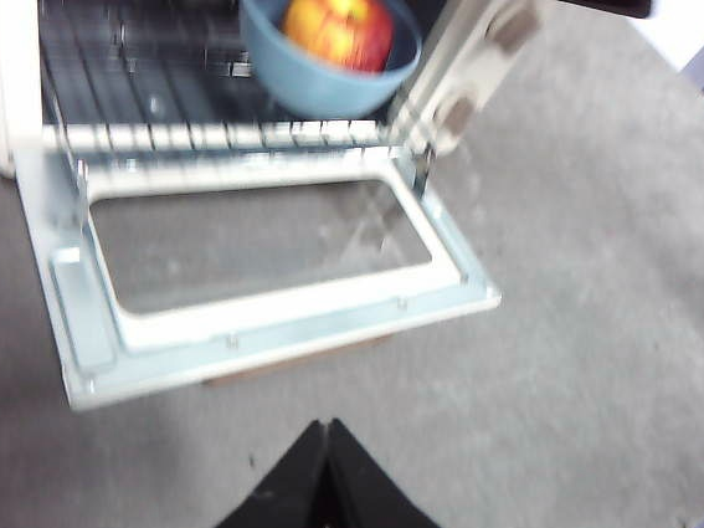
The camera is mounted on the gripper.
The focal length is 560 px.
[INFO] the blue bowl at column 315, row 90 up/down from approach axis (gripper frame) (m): up 0.07
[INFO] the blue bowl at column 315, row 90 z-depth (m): 0.38
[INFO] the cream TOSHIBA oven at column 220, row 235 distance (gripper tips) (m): 0.31
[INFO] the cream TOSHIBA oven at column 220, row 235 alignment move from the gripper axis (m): left 0.08; down 0.03
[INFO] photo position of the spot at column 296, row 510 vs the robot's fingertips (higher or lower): lower
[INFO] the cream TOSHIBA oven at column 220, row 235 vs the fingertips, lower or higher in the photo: higher
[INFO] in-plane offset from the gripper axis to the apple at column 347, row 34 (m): right 0.01; up 0.10
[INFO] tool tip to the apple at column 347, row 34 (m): 0.33
